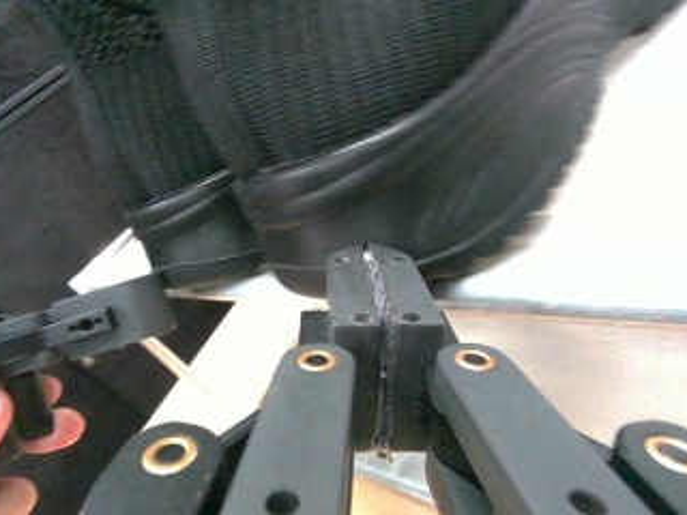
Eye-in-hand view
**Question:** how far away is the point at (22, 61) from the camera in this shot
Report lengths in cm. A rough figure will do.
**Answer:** roughly 102 cm

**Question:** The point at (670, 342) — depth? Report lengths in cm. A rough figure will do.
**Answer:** roughly 27 cm

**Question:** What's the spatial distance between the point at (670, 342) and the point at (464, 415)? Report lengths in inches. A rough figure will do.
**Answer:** roughly 11 in

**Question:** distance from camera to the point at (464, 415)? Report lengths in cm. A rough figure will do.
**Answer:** roughly 6 cm

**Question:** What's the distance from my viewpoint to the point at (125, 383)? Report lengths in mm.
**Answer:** roughly 1192 mm

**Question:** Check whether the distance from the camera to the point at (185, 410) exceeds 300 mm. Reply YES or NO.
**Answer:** YES

